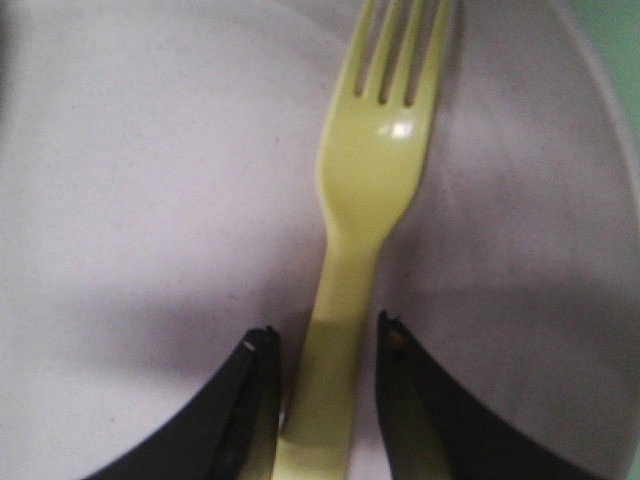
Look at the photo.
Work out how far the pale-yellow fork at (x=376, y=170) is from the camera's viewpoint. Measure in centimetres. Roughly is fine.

approx. 12 centimetres

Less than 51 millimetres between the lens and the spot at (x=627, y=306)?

no

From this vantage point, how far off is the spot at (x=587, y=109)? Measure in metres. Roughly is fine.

approx. 0.10 metres

